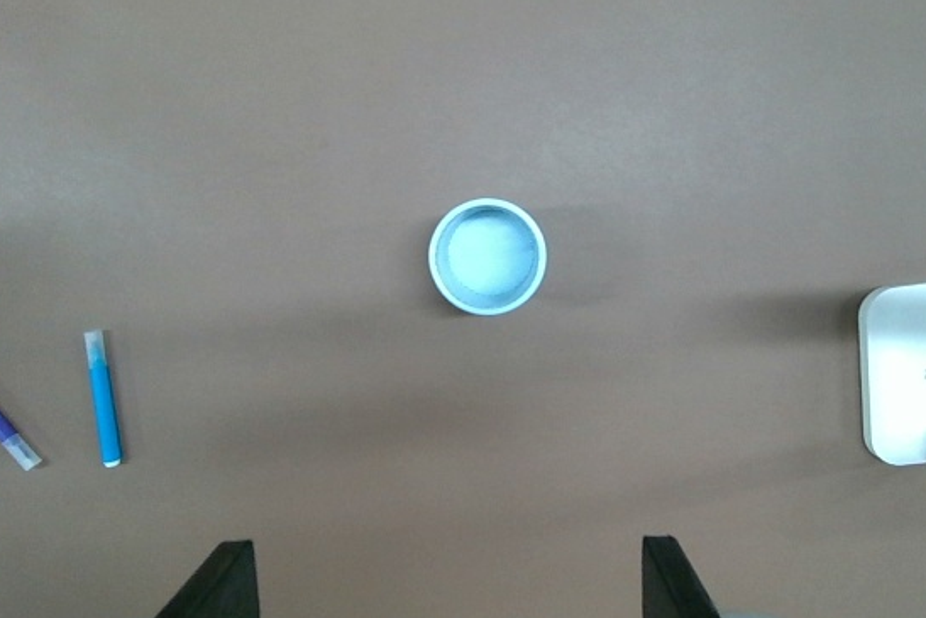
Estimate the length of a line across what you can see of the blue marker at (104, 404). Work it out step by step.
Physical size: about 13.1 cm
Edge pixels: (94, 330), (113, 466)
Size in pixels = sqrt((113 - 94)^2 + (466 - 330)^2) = 137 px
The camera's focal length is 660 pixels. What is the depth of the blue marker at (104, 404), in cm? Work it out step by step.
Depth = focal length * physical size / size in pixels = 660 * 13.1 / 137 = 63.1 cm
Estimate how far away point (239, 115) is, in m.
0.585
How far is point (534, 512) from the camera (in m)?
0.633
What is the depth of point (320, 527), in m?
0.640
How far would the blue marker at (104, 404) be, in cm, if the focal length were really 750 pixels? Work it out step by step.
Depth = focal length * physical size / size in pixels = 750 * 13.1 / 137 = 71.7 cm
